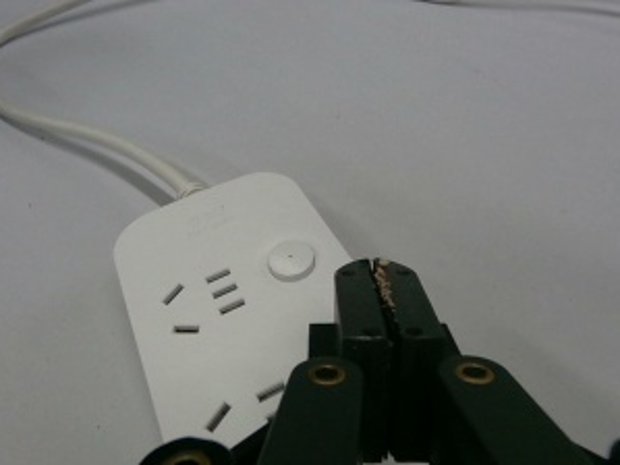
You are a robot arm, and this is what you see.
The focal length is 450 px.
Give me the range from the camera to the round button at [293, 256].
0.140 meters.
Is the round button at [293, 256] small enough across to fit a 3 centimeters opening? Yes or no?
Yes.
